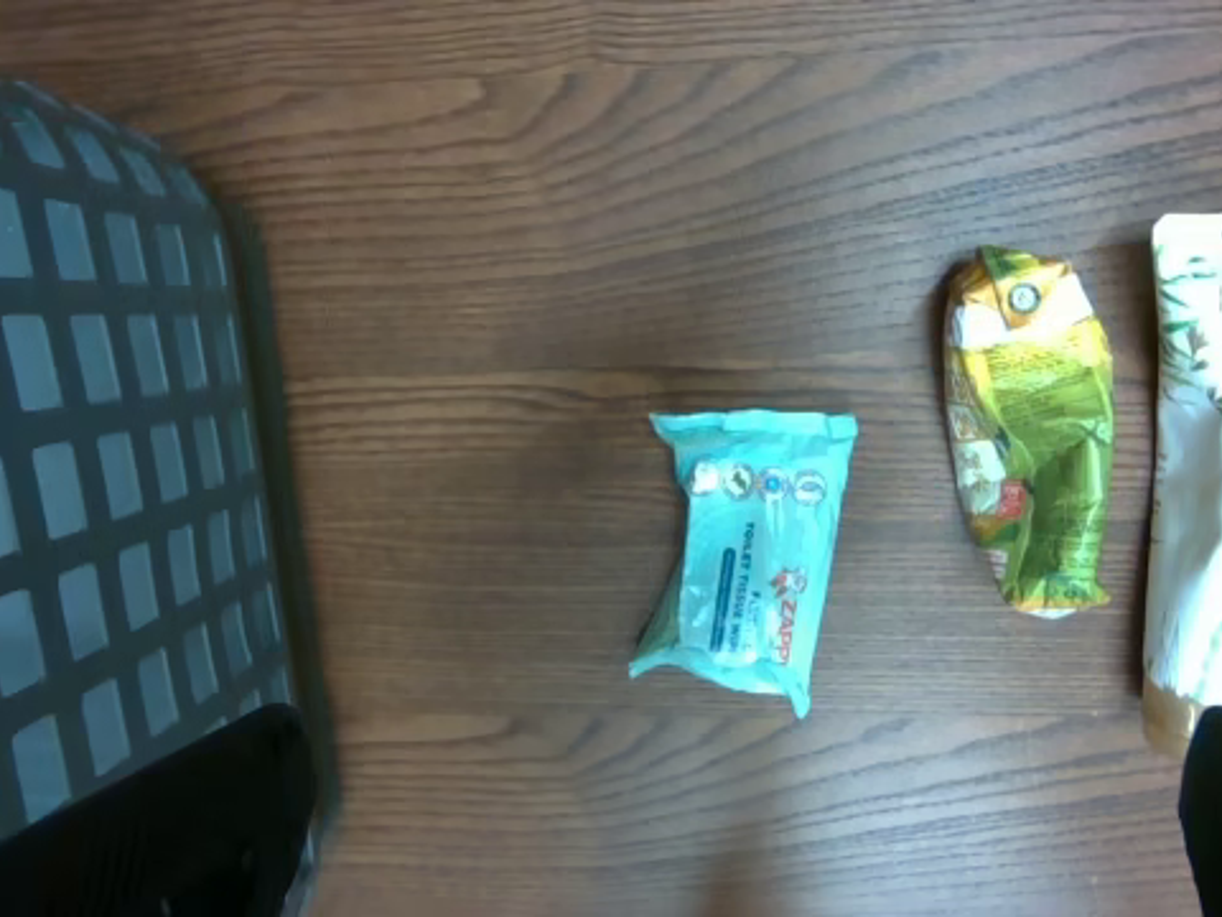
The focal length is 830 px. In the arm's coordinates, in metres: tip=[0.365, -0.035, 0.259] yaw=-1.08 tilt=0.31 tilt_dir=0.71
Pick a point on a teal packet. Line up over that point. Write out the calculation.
Teal packet: pixel (762, 459)
Going straight down, the gripper lands at: (773, 452)
Error right in the picture ≈ -0.004 m
Error up in the picture ≈ -0.003 m
Picture right, in the arm's axes = (cos(yaw), sin(yaw)) = (cos(-1.08), sin(-1.08)) = (0.471, -0.882)
Picture up, in the arm's axes = (-sin(yaw), cos(yaw)) = (0.882, 0.471)
Move = error right * picture right + error up * picture up = -0.004 * (0.471, -0.882) + (-0.003) * (0.882, 0.471) = (-0.005, 0.002) m
New position = tip + move = (0.365, -0.035) + (-0.005, 0.002) = (0.360, -0.033) m
Distance to move = sqrt((-0.005)^2 + 0.002^2) = 0.005 m
Lined up to begin with (within 0.02 m)? 0.005 < 0.02, so yes
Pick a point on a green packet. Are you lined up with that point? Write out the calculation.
Green packet: pixel (1027, 347)
Going straight down, the gripper lands at: (773, 452)
Error right in the picture ≈ 0.090 m
Error up in the picture ≈ 0.044 m
Picture right, in the arm's axes = (cos(yaw), sin(yaw)) = (cos(-1.08), sin(-1.08)) = (0.471, -0.882)
Picture up, in the arm's axes = (-sin(yaw), cos(yaw)) = (0.882, 0.471)
Move = error right * picture right + error up * picture up = 0.090 * (0.471, -0.882) + 0.044 * (0.882, 0.471) = (0.081, -0.059) m
New position = tip + move = (0.365, -0.035) + (0.081, -0.059) = (0.446, -0.094) m
Distance to move = sqrt(0.081^2 + (-0.059)^2) = 0.100 m
Lined up (within 0.02 m)? 0.100 >= 0.02, so no
